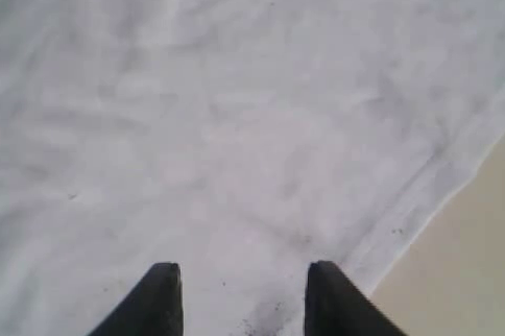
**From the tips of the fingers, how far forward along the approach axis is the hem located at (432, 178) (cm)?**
I'd say 13.6 centimeters.

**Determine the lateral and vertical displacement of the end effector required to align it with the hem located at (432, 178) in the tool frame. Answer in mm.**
Go 95 millimeters to the right and 26 millimeters down.

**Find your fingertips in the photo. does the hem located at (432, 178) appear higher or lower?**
In the photo, the hem located at (432, 178) appears higher than the fingertips.

